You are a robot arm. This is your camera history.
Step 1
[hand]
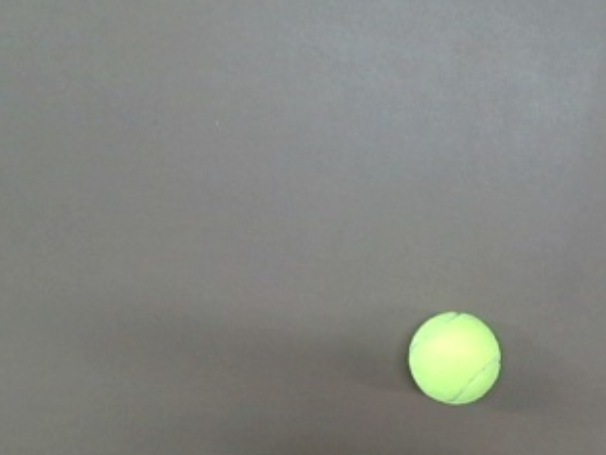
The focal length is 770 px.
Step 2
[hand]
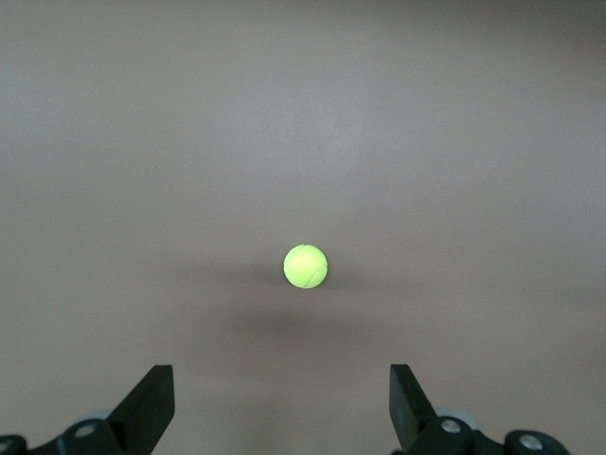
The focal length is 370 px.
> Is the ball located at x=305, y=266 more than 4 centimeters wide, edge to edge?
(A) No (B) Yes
B
